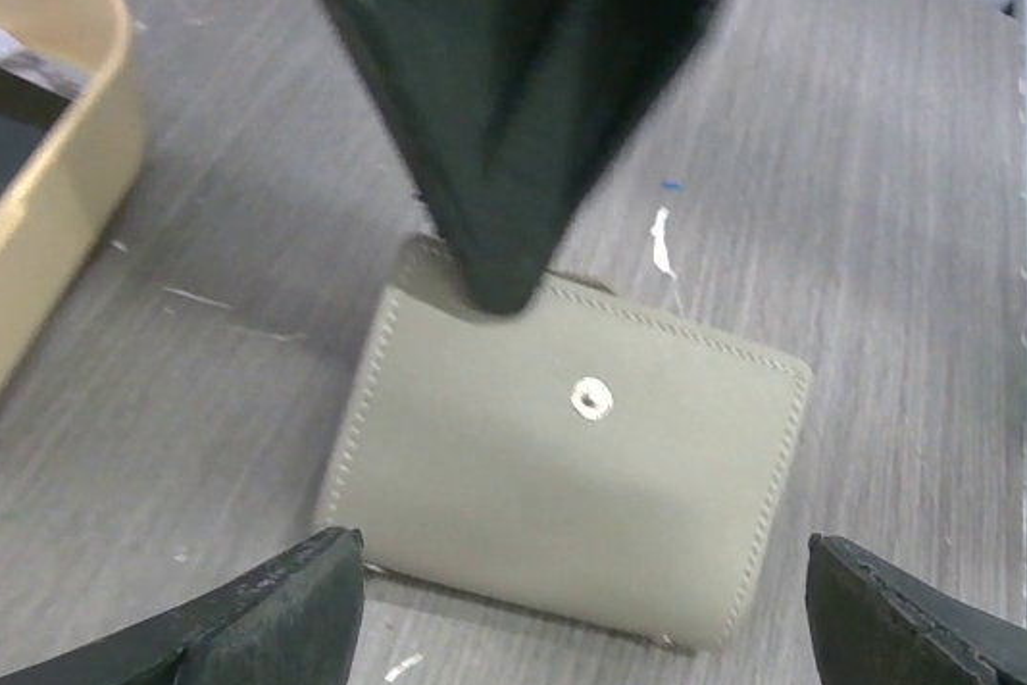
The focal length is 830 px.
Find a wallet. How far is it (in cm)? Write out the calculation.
Pixel: (566, 447)
Edge pixels: (355, 389), (776, 506)
Size in pixels = √((776 - 355)² + (506 - 389)²) = 437 px
True size ≈ 10.2 cm
Depth = focal length × true size / size in pixels = 830 × 10.2 / 437 = 19.4 cm
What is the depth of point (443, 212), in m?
0.158
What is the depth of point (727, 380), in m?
0.199
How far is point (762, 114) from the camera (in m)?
0.339
